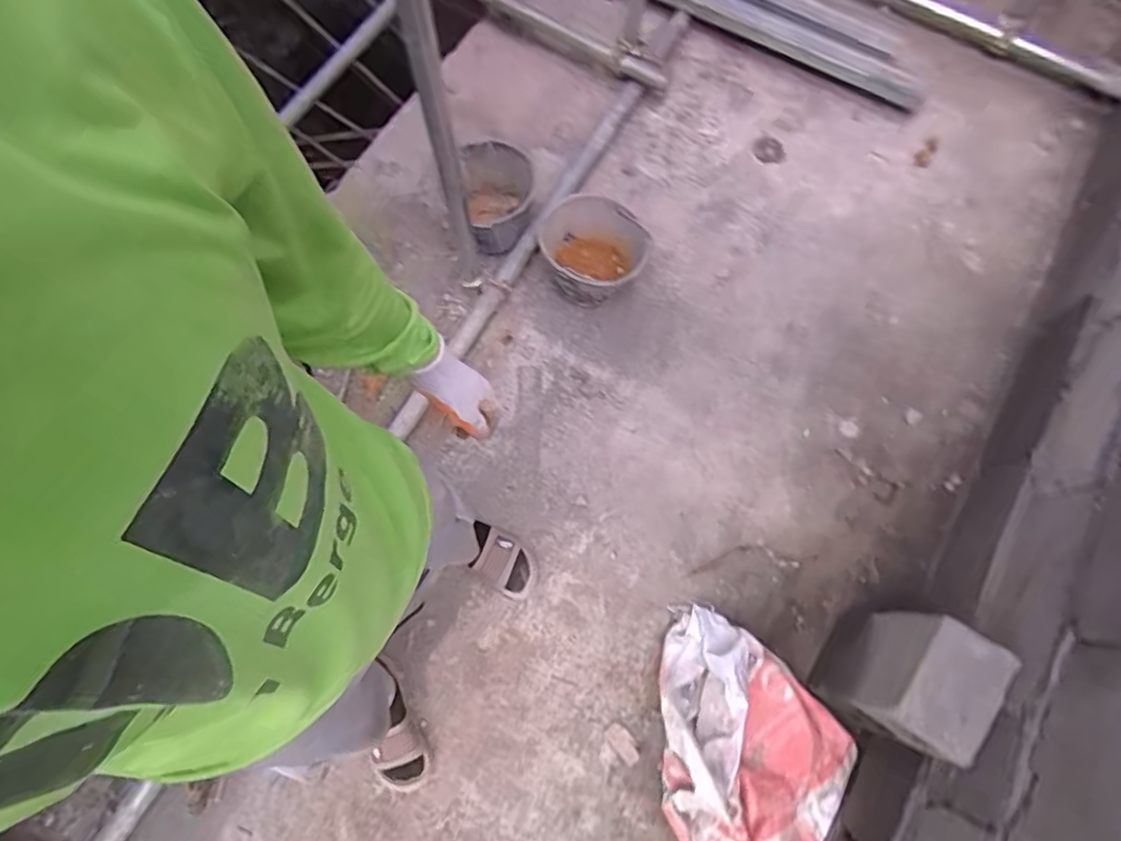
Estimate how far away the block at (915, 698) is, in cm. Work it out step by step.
Endpoints: (831, 634), (995, 717)
Physical span ≈ 33.6 cm
Span in the image = √((995 - 831)² + (717 - 634)²) = 184 px
Focal length ≈ 600 px
Distance = focal length · physical span / span in the image = 600 · 33.6 / 184 = 109.6 cm
